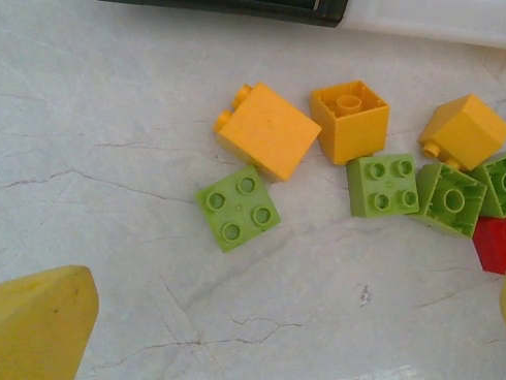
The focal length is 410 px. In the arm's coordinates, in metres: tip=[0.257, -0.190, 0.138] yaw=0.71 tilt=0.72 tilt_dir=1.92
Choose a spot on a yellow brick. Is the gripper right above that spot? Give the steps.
Yellow brick: pixel (352, 116)
Where the gripper would land: (231, 252)
Gap right in the picture: about 0.056 m
Gap up in the picture: about 0.065 m
Picture right, in the arm's axes = (cos(yaw), sin(yaw)) = (cos(0.71), sin(0.71)) = (0.758, 0.652)
Picture up, in the arm's axes = (-sin(yaw), cos(yaw)) = (-0.652, 0.758)
Move = gap right * picture right + gap up * picture up = 0.056 * (0.758, 0.652) + 0.065 * (-0.652, 0.758) = (0.000, 0.086) m
Target = tip + move = (0.257, -0.190) + (0.000, 0.086) = (0.257, -0.104) m
Distance to move = sqrt(0.000^2 + 0.086^2) = 0.086 m
Lined up (within 0.02 m)? 0.086 >= 0.02, so no
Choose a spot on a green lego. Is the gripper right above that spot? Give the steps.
Green lego: pixel (236, 207)
Where the gripper would land: (231, 252)
Gap right in the picture: about 0.001 m
Gap up in the picture: about 0.021 m
Picture right, in the arm's axes = (cos(yaw), sin(yaw)) = (cos(0.71), sin(0.71)) = (0.758, 0.652)
Picture up, in the arm's axes = (-sin(yaw), cos(yaw)) = (-0.652, 0.758)
Move = gap right * picture right + gap up * picture up = 0.001 * (0.758, 0.652) + 0.021 * (-0.652, 0.758) = (-0.013, 0.017) m
Target = tip + move = (0.257, -0.190) + (-0.013, 0.017) = (0.244, -0.173) m
Distance to move = sqrt((-0.013)^2 + 0.017^2) = 0.021 m
Lined up (within 0.02 m)? 0.021 >= 0.02, so no
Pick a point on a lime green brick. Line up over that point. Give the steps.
Lime green brick: pixel (381, 181)
Where the gripper would land: (231, 252)
Gap right in the picture: about 0.077 m
Gap up in the picture: about 0.034 m
Picture right, in the arm's axes = (cos(yaw), sin(yaw)) = (cos(0.71), sin(0.71)) = (0.758, 0.652)
Picture up, in the arm's axes = (-sin(yaw), cos(yaw)) = (-0.652, 0.758)
Move = gap right * picture right + gap up * picture up = 0.077 * (0.758, 0.652) + 0.034 * (-0.652, 0.758) = (0.036, 0.076) m
Target = tip + move = (0.257, -0.190) + (0.036, 0.076) = (0.293, -0.114) m
Distance to move = sqrt(0.036^2 + 0.076^2) = 0.084 m
Already lined up (within 0.02 m)? 0.084 >= 0.02, so no
